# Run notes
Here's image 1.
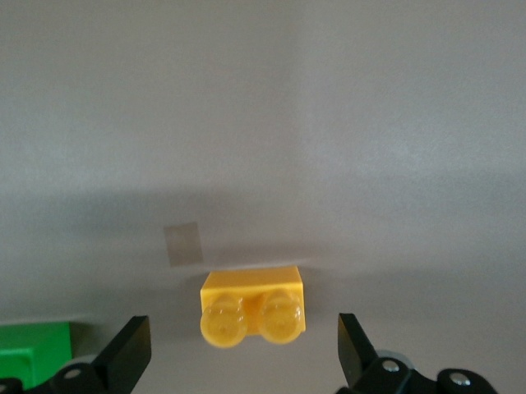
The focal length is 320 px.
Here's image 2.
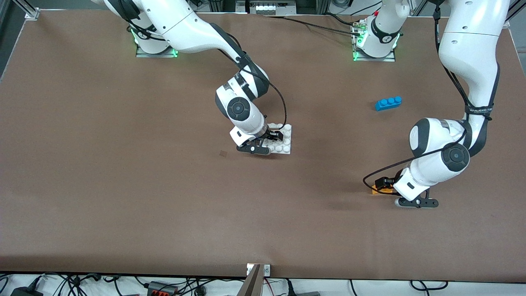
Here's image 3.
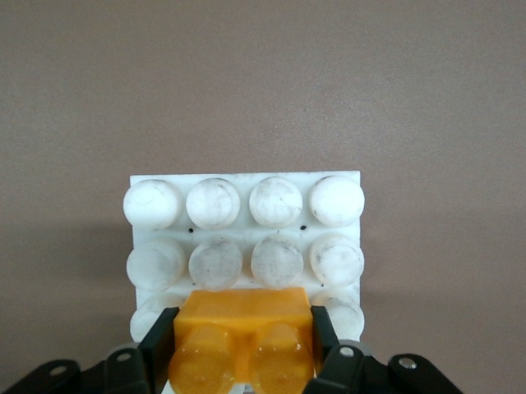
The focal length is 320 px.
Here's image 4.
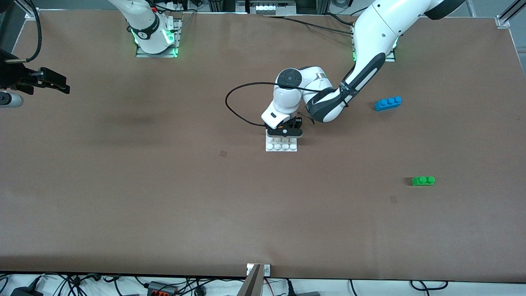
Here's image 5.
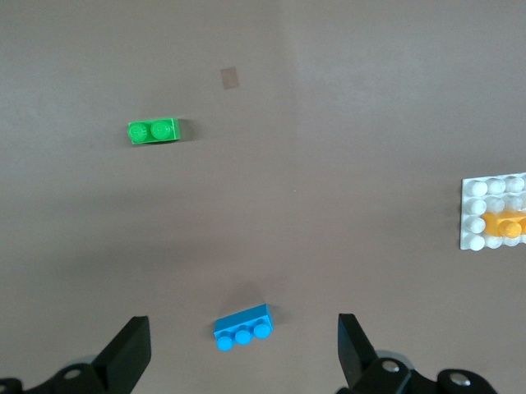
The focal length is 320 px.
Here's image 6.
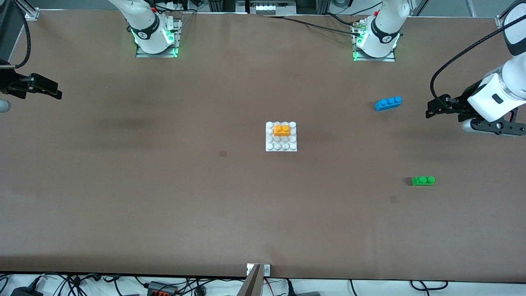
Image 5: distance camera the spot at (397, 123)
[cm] 50.8 cm
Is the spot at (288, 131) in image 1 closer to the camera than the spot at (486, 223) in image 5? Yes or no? yes
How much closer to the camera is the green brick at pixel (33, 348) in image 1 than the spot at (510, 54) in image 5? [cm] 29.9 cm
